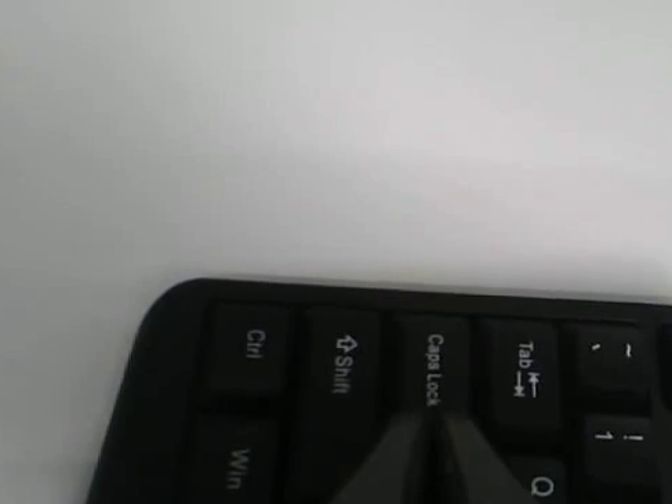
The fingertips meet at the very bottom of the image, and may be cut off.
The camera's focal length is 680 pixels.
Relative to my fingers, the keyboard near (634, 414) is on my right.
